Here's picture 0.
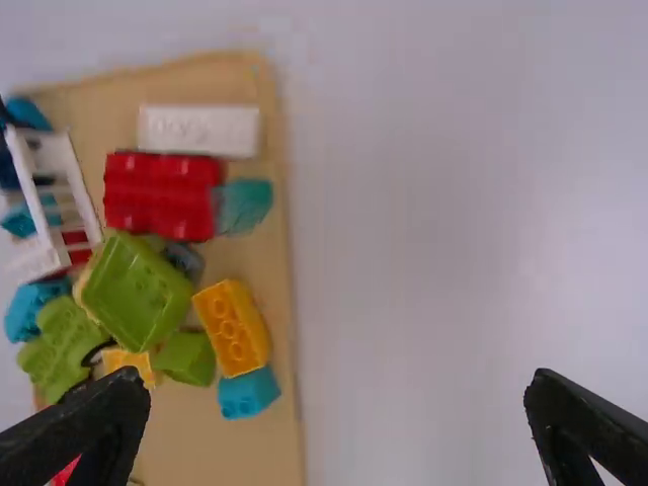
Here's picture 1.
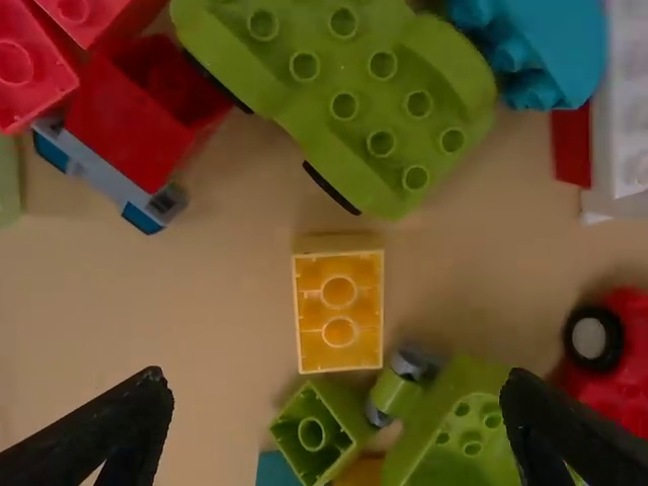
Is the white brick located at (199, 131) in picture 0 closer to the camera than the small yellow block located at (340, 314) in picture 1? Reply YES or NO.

NO

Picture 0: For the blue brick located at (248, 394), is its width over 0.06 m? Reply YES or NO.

NO

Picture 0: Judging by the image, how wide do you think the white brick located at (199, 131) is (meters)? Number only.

0.033

